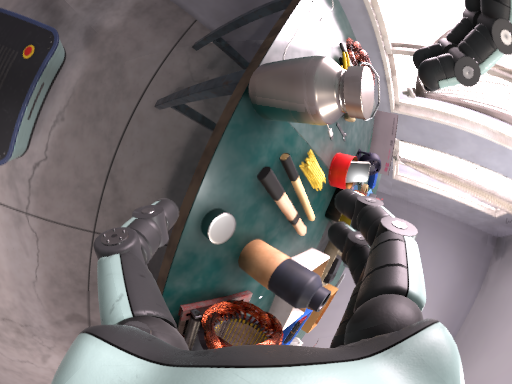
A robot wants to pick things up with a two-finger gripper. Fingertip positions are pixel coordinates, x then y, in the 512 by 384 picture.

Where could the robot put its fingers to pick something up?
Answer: [[202, 242], [230, 206]]

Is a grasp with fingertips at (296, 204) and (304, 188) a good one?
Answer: Yes

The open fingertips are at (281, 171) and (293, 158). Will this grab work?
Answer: No

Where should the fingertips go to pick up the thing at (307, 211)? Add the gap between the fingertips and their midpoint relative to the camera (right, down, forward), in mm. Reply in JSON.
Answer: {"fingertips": [[293, 203], [304, 184]], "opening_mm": 53, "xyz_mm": [102, 4, 447]}

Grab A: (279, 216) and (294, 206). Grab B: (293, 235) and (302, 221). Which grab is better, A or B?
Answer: A

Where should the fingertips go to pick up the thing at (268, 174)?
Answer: [[280, 217], [291, 201]]

